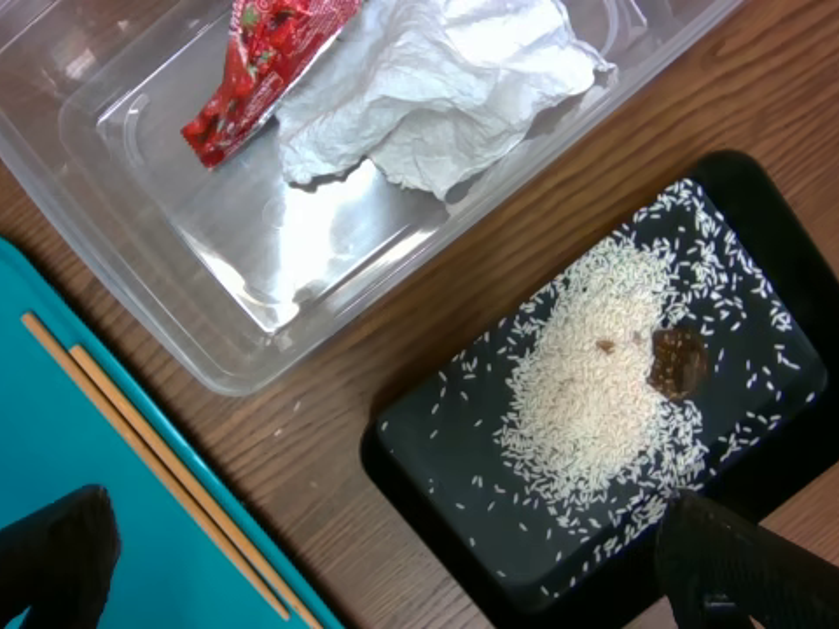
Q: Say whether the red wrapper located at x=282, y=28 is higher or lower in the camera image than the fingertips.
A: Higher
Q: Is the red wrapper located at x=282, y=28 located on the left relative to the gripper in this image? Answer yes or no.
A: Yes
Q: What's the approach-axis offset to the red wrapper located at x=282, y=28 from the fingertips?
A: 246 millimetres
